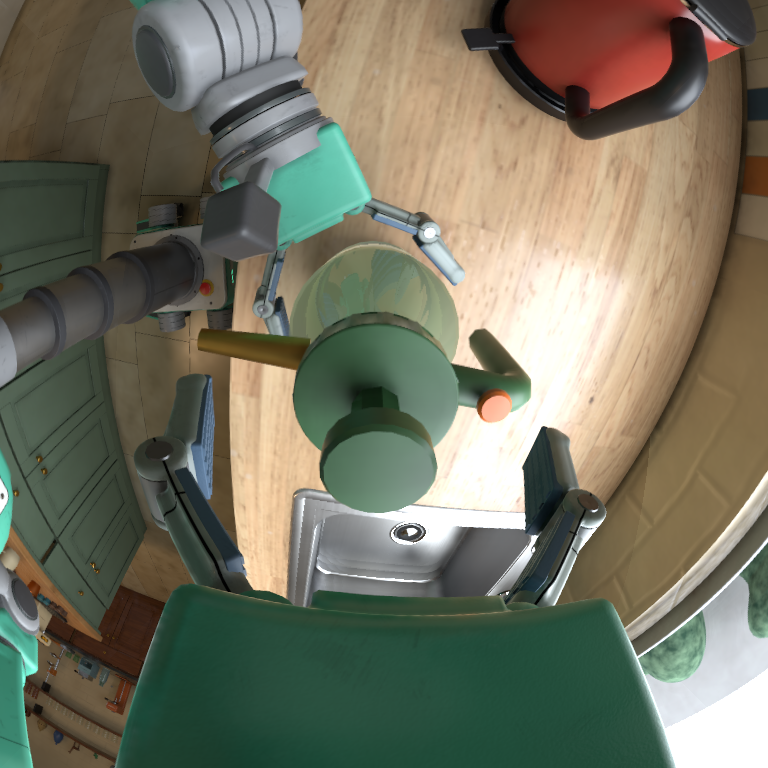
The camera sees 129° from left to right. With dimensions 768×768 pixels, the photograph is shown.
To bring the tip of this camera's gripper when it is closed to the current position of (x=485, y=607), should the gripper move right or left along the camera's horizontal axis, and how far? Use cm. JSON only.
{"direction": "right", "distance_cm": 1.8}

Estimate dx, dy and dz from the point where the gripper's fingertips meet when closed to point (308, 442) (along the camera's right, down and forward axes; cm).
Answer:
(-9.1, 5.5, 28.2)

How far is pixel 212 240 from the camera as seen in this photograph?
0.351 feet

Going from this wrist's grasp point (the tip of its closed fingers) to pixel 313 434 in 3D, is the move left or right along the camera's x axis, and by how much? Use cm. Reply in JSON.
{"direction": "left", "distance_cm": 2.9}

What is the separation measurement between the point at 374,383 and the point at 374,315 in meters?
0.03

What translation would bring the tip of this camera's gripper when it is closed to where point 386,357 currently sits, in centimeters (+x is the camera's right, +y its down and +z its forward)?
(0.2, -2.6, 0.2)

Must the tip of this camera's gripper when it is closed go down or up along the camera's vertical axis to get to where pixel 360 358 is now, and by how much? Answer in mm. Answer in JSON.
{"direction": "up", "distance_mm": 26}

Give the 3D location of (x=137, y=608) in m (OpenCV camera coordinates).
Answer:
(-2.370, 2.159, 2.168)

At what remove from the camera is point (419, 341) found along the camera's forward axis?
125mm

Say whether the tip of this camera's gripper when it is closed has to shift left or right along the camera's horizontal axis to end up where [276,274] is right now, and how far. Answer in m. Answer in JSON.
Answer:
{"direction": "left", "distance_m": 0.067}

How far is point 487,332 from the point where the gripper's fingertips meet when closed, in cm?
16.5

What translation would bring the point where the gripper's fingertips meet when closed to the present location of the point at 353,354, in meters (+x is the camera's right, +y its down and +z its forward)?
(-0.010, -0.027, 0.001)

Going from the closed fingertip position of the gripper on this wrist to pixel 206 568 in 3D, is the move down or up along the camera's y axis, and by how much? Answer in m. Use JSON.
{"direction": "down", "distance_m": 0.020}

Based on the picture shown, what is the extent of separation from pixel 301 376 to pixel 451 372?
5.8 centimetres

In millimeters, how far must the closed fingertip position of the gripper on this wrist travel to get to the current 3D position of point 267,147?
142

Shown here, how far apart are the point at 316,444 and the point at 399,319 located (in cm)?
6.4

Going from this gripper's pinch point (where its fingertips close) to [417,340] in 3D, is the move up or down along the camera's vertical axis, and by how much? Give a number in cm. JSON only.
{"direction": "up", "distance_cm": 3.3}

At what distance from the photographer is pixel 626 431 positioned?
0.43m

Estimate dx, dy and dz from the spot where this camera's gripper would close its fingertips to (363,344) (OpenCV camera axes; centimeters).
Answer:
(-0.6, -3.1, -0.1)

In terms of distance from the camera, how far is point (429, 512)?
0.47 m
